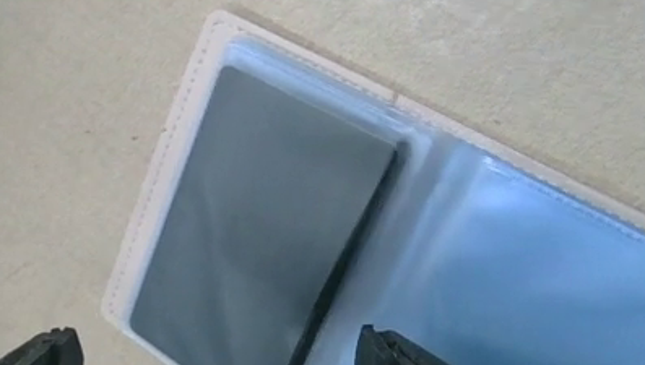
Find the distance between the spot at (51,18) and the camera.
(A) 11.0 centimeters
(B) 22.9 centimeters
(B) 22.9 centimeters
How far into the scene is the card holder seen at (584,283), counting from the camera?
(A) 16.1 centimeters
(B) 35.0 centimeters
(A) 16.1 centimeters
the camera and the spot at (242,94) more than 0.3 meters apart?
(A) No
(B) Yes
(A) No
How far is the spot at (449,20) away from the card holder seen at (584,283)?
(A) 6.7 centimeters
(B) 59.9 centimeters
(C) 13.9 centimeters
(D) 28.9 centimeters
(A) 6.7 centimeters
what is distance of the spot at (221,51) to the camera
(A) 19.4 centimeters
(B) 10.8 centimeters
(A) 19.4 centimeters
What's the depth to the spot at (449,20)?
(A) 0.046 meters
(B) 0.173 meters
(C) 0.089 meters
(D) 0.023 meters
(B) 0.173 meters
